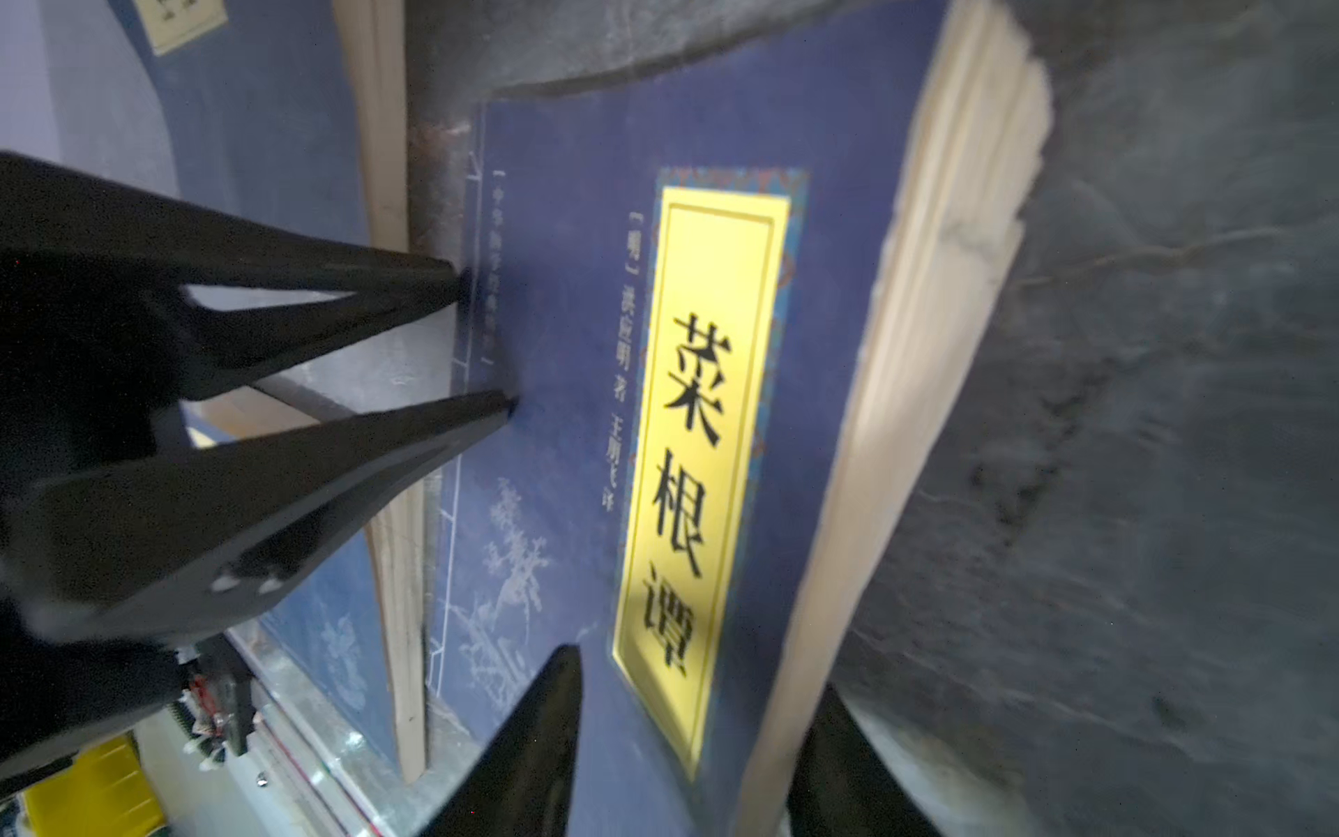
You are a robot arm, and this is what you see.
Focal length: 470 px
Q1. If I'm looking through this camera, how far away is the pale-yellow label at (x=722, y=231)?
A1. 8 centimetres

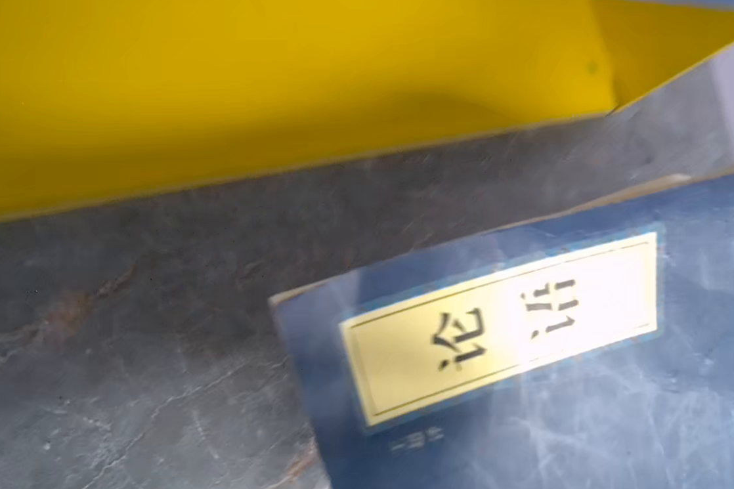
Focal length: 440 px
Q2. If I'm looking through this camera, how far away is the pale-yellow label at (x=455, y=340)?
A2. 11 centimetres

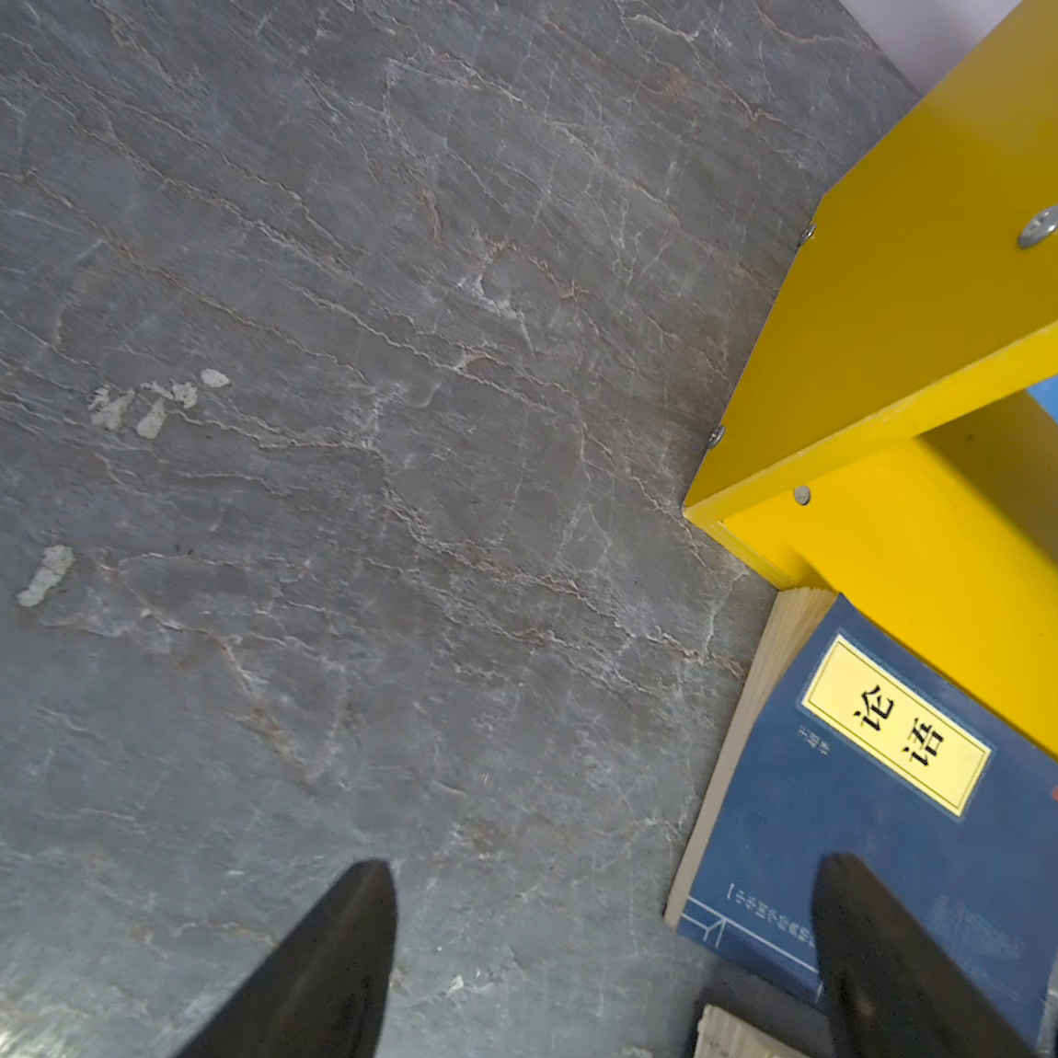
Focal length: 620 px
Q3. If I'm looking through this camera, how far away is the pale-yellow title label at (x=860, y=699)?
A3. 25 centimetres

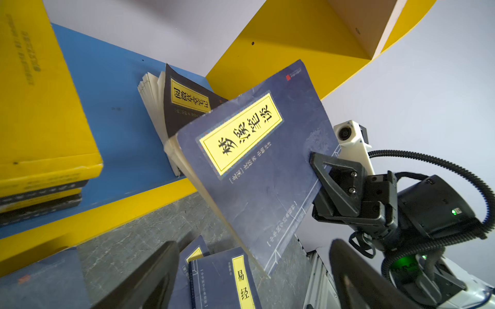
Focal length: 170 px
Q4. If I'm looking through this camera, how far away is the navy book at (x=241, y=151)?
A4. 13 centimetres

